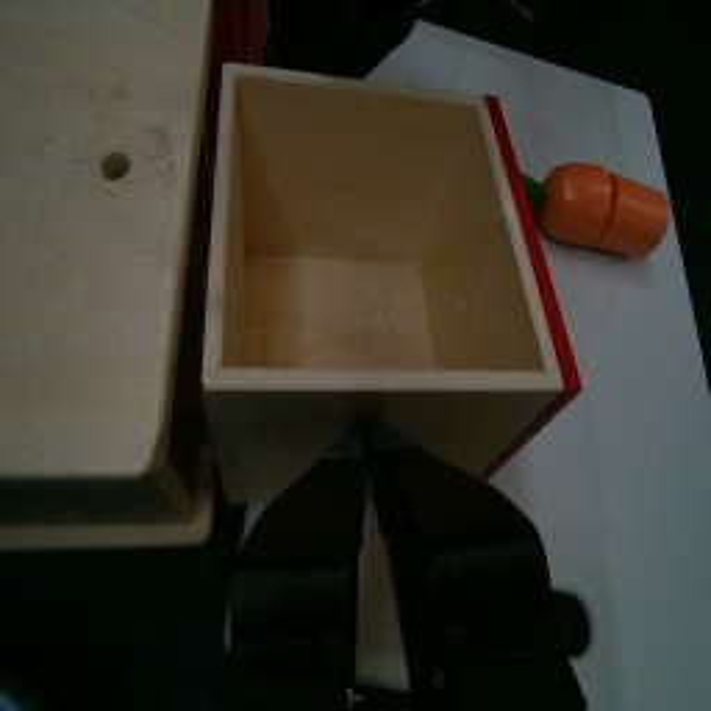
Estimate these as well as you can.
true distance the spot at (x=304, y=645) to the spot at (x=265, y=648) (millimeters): 6
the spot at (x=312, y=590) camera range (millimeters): 70
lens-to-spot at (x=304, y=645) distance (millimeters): 70
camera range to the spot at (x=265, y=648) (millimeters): 69
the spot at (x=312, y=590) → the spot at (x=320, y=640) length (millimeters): 6
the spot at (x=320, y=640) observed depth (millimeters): 70
